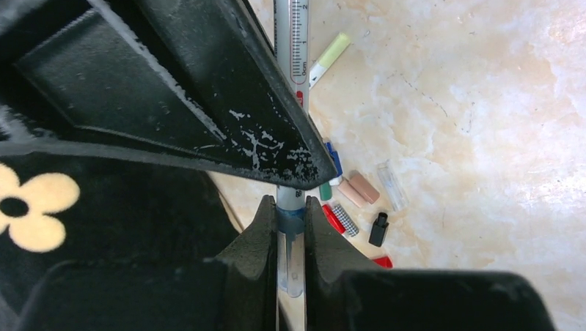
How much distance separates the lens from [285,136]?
0.307 ft

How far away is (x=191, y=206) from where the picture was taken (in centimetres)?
38.5

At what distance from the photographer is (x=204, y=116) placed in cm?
8.7

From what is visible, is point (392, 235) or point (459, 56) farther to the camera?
point (392, 235)

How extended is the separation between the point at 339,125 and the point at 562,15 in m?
0.169

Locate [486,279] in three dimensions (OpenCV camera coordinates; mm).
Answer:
(21, 12, 33)

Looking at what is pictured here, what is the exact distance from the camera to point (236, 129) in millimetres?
90

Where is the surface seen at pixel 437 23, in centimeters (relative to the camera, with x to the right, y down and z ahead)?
(10.4, -10.2, 22.5)

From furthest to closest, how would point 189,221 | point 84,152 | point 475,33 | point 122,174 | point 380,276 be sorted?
point 189,221 > point 122,174 > point 475,33 > point 84,152 > point 380,276

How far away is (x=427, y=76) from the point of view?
0.240m

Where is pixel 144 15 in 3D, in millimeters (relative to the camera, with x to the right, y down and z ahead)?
(-34, -35, 72)

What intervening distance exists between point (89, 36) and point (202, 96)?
0.028 metres

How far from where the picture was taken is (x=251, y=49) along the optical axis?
7.8 cm

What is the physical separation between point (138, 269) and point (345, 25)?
10.47 inches

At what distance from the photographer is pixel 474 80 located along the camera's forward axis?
224 mm

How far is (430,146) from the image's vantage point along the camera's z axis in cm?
25.7

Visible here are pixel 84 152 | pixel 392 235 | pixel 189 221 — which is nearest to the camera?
pixel 84 152

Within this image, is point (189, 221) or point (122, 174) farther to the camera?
point (189, 221)

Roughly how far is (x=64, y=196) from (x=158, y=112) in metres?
0.306

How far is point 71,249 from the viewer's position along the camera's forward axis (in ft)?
1.053

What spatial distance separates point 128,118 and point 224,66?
30 millimetres

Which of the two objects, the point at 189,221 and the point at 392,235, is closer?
the point at 392,235

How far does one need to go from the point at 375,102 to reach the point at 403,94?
0.076ft
